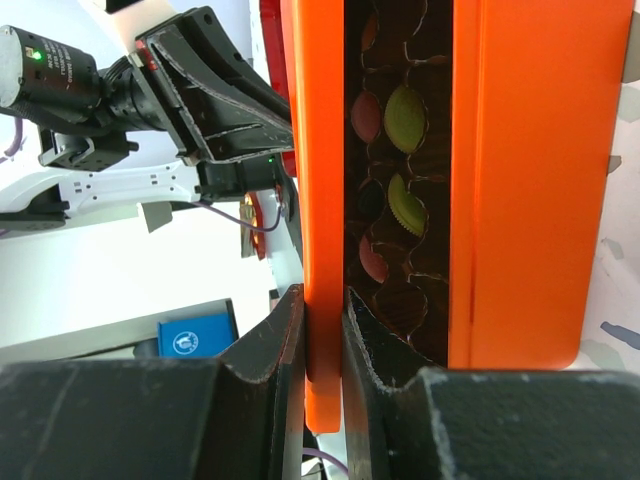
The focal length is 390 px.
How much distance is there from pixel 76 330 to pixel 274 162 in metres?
2.50

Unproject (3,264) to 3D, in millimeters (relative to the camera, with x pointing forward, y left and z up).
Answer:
(2597, 2169, -122)

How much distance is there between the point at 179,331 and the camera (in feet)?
8.59

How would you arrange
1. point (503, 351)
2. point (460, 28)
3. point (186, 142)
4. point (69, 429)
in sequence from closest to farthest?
1. point (69, 429)
2. point (460, 28)
3. point (503, 351)
4. point (186, 142)

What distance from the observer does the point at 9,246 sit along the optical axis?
2648 millimetres

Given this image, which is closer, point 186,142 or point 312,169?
point 312,169

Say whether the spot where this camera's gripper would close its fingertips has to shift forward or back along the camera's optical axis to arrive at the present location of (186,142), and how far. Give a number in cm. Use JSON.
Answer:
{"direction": "forward", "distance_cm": 16.0}

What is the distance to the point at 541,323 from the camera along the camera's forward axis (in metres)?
0.13

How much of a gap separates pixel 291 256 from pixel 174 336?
215.2 centimetres

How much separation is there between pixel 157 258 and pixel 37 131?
255.0 centimetres

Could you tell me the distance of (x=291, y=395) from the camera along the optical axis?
0.248ft

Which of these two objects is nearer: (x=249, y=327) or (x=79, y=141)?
(x=79, y=141)

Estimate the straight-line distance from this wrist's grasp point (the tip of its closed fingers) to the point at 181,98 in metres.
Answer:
0.21

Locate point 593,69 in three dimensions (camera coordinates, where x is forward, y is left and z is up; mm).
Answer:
(115, -79, 52)

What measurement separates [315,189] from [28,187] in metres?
0.48

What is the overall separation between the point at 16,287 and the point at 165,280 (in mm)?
940

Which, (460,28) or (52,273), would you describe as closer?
(460,28)

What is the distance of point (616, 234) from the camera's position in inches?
5.16

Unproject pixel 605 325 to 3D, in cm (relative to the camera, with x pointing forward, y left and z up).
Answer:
(14.2, -10.1, -2.9)

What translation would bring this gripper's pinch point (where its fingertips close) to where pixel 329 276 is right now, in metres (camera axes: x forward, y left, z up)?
(-0.032, -0.002, 0.009)

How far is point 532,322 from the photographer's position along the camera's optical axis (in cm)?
13.1

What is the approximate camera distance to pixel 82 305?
2.58 meters

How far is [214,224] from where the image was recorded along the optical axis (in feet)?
9.55

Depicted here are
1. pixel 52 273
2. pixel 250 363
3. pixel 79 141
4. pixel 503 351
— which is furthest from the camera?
pixel 52 273

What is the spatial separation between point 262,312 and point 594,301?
8.787ft

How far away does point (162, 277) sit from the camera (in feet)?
8.89

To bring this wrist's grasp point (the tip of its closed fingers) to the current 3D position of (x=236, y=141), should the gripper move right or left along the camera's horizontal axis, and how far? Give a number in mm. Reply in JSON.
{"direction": "left", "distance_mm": 71}
